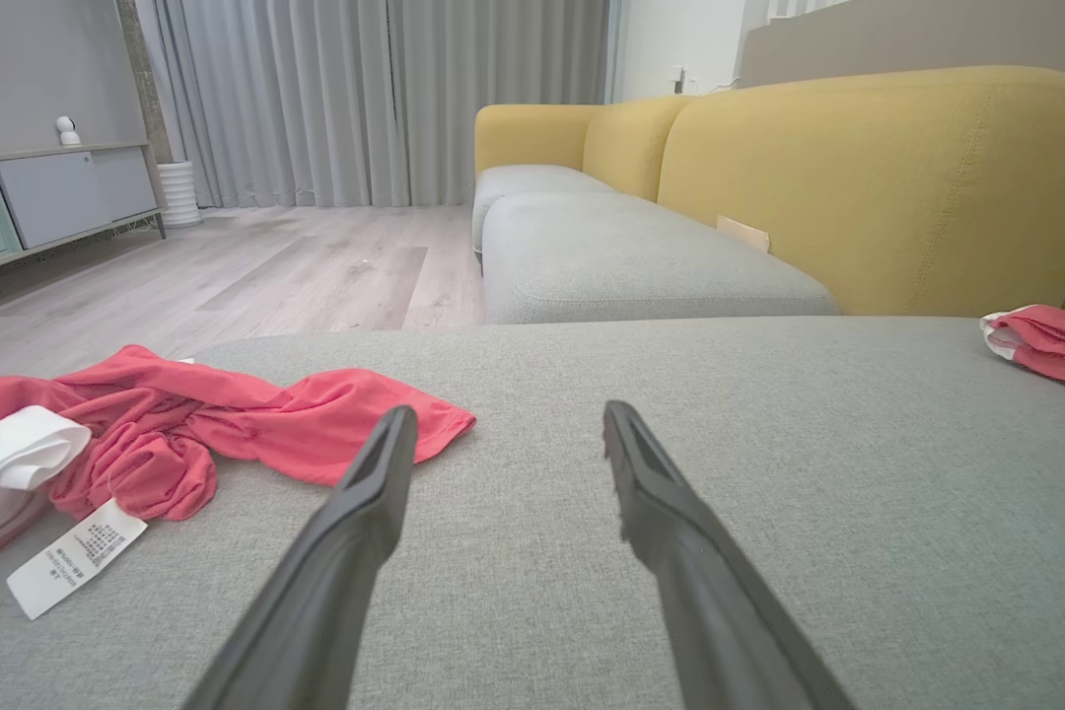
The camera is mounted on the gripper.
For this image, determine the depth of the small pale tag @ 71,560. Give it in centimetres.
22.8 cm
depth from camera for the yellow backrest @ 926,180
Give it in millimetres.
671 mm
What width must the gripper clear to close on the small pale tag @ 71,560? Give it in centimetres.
2.5 cm
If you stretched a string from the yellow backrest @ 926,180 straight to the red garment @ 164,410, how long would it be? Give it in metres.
0.958 m
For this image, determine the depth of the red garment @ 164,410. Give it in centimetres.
31.0 cm
